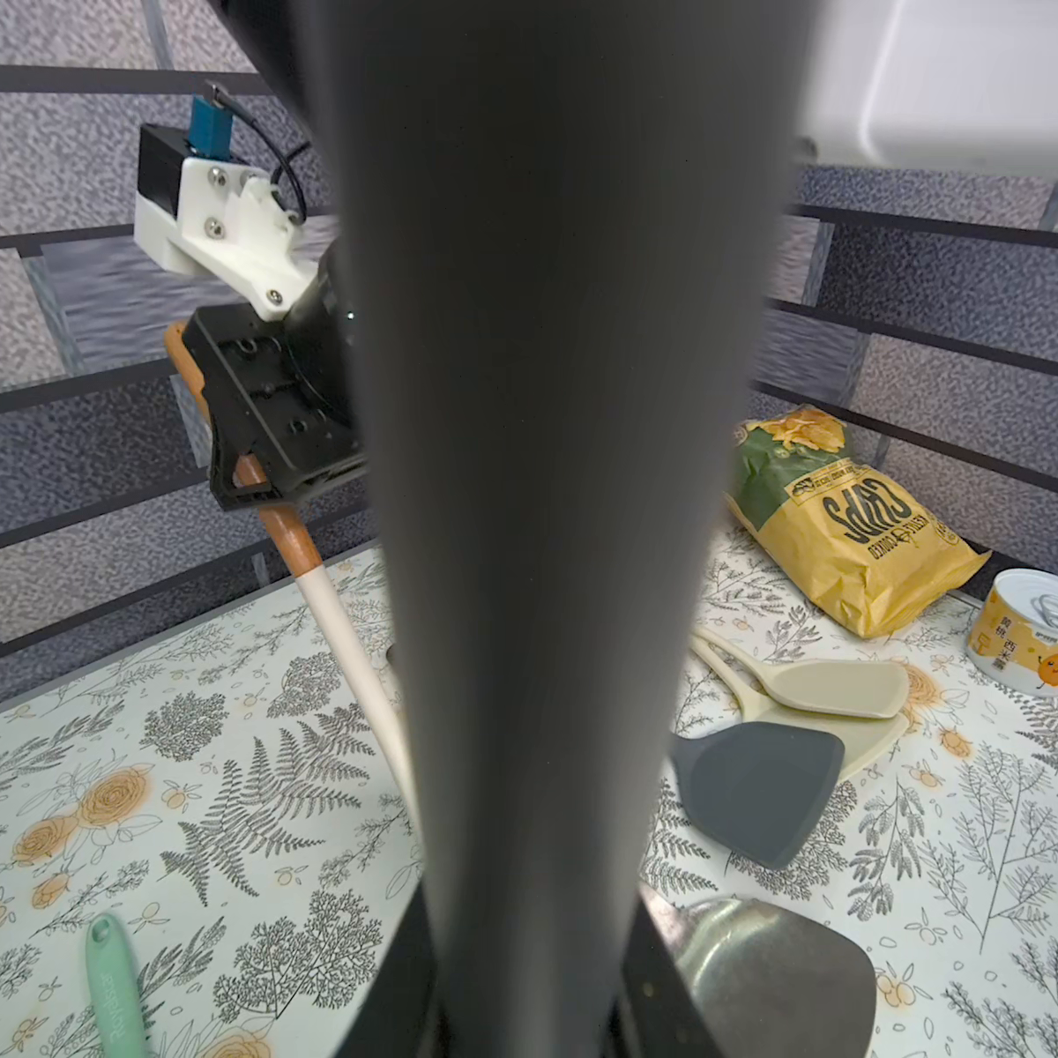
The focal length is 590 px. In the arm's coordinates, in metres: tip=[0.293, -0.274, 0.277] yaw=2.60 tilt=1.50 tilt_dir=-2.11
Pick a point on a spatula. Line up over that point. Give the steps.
Spatula: at (850, 689)
Going straight down, the gripper lands: below the image
Error right in the image ≈ 0.245 m
Error up in the image ≈ 0.263 m
Image right, in the arm's axes = (cos(yaw), sin(yaw)) = (cos(2.60), sin(2.60)) = (-0.857, 0.516)
Image up, in the arm's axes = (-sin(yaw), cos(yaw)) = (-0.516, -0.857)
Move = error right · image right + error up · image up = 0.245 · (-0.857, 0.516) + 0.263 · (-0.516, -0.857) = (-0.346, -0.099) m
Target = tip + move = (0.293, -0.274) + (-0.346, -0.099) = (-0.053, -0.373) m
Length of the move = √((-0.346)² + (-0.099)²) = 0.360 m
Already lined up (within 0.02 m)? 0.360 ≥ 0.02, so no
